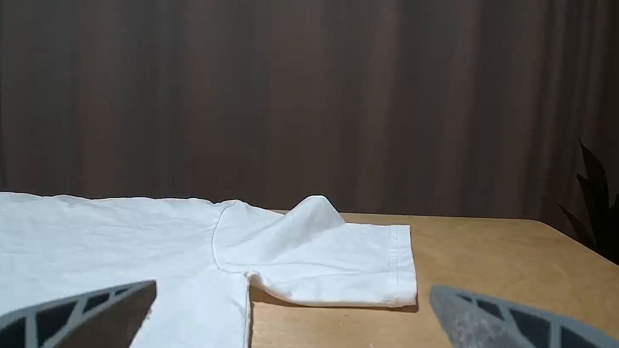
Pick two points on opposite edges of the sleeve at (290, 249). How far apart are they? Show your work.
Real span ≈ 17.7 cm
Edge pixels: (212, 248), (412, 252)
Apparent span = √((412 − 212)² + (252 − 248)²) = 200 px
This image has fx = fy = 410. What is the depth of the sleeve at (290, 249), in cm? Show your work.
Depth = focal length × real span ÷ apparent span = 410 × 17.7 ÷ 200 = 36.3 cm
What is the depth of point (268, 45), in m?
1.001
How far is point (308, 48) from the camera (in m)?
1.002
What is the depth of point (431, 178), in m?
1.059
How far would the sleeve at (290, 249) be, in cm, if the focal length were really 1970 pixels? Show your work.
Depth = focal length × real span ÷ apparent span = 1970 × 17.7 ÷ 200 = 174.3 cm
